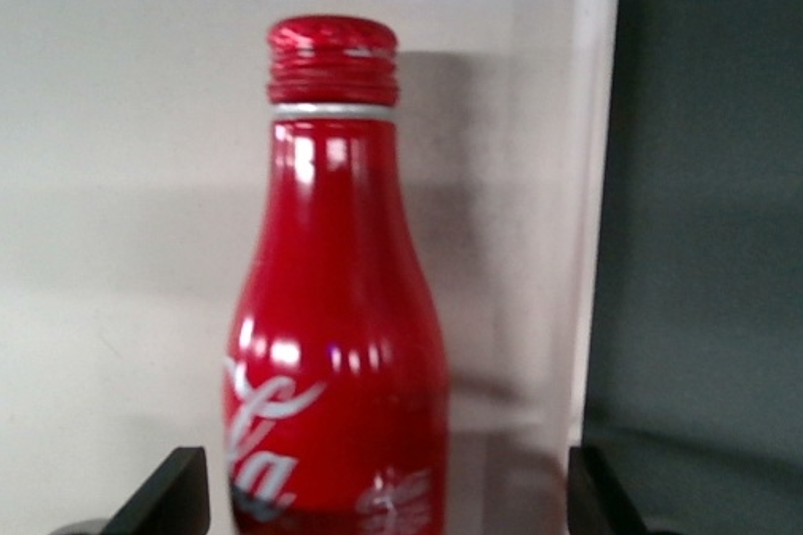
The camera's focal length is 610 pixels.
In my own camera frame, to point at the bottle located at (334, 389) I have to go up.
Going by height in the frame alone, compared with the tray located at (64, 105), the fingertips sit lower.
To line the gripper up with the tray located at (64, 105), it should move 9.8 cm to the left and 9.2 cm up.
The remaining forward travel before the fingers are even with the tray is 4.0 cm.
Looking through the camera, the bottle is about 12.2 cm away.
